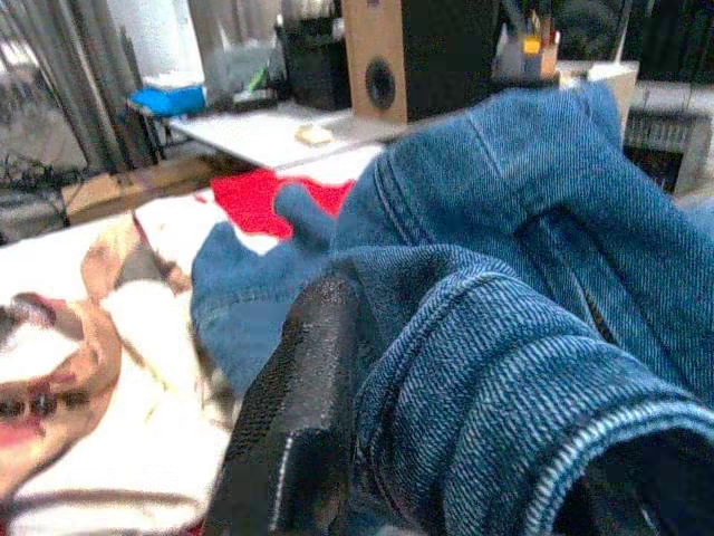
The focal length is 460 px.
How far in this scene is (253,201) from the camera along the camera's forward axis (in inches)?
23.41

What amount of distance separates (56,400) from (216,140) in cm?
86.4

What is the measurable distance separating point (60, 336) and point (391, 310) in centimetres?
20.4

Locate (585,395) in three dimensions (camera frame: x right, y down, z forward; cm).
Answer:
(2.8, 1.6, 5.6)

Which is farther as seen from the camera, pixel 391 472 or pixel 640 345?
pixel 640 345

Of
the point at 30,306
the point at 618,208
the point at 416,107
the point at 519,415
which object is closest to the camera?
the point at 519,415

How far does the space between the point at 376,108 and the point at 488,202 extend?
95.9 centimetres

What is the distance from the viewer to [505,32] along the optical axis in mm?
1115

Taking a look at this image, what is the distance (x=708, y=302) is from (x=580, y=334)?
5.1 cm

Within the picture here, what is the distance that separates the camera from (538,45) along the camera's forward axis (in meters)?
1.10

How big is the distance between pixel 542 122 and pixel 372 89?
0.96 meters

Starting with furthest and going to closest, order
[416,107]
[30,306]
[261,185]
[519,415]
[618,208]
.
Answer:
[416,107], [261,185], [30,306], [618,208], [519,415]

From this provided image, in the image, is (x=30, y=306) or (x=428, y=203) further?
(x=30, y=306)

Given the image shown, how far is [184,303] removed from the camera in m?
0.24

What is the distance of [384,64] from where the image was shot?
935 mm

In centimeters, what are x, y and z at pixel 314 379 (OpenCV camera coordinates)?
(-0.6, 1.5, 6.3)

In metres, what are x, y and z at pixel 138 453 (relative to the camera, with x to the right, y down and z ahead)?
(-0.099, 0.084, 0.204)

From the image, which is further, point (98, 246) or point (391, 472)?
point (98, 246)

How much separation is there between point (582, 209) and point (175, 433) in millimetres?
196

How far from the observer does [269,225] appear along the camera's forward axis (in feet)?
1.73

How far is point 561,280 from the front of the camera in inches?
4.20

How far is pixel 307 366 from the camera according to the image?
65 millimetres

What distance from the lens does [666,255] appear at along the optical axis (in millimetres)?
98
